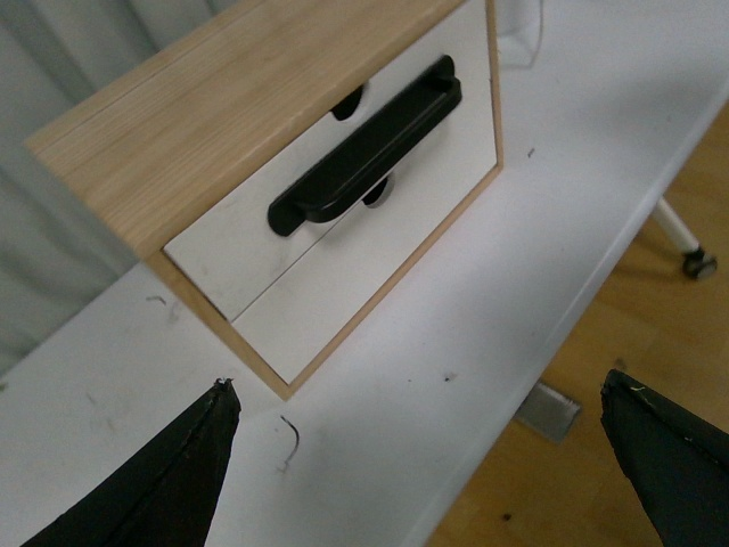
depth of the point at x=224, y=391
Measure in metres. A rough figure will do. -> Roughly 0.09 m from the viewpoint.
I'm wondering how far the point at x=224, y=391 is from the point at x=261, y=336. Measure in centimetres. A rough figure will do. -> approx 25 cm
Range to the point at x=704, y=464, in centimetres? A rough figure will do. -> The camera is 7 cm from the point at x=704, y=464.
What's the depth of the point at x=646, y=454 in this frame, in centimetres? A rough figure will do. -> Roughly 9 cm from the viewpoint.
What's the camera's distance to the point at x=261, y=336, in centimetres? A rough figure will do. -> Close to 34 cm.
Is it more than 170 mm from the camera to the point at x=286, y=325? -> Yes.
